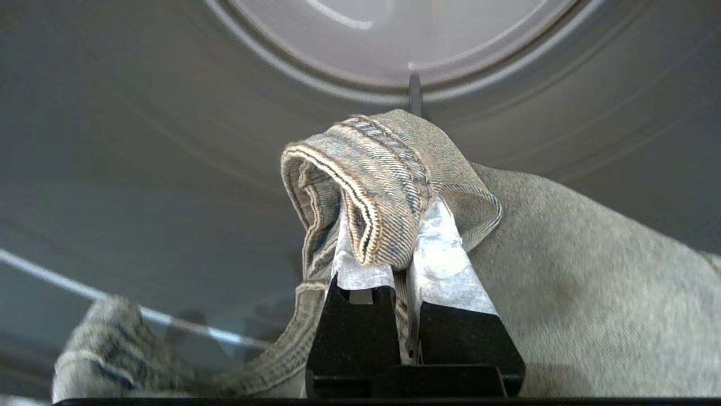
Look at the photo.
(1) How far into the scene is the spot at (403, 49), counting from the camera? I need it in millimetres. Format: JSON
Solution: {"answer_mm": 556}
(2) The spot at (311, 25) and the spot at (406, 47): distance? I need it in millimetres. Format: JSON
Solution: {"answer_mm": 146}
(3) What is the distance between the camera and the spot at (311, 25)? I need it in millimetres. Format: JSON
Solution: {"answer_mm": 551}
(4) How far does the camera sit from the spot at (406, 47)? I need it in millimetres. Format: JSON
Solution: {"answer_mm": 556}
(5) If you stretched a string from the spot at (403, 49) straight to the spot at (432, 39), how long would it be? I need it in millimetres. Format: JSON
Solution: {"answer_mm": 49}
